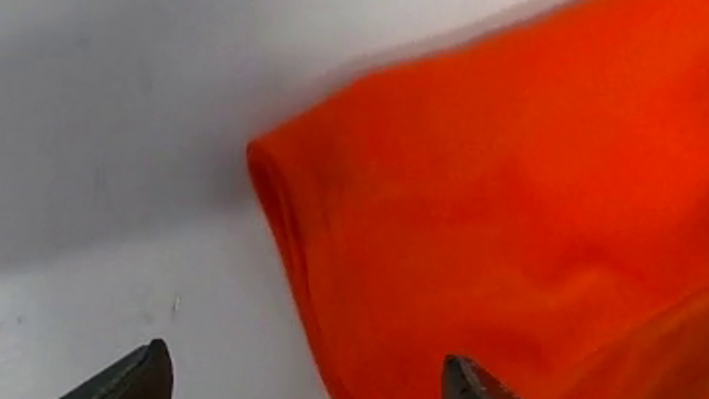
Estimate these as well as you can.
Relative to the gripper, how far over to the left or right is the cloth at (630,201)?
A. 10 centimetres left
B. 10 centimetres right
B
Give the along-axis distance from the fingertip plane to the cloth.
A. 9 centimetres
B. 19 centimetres
A
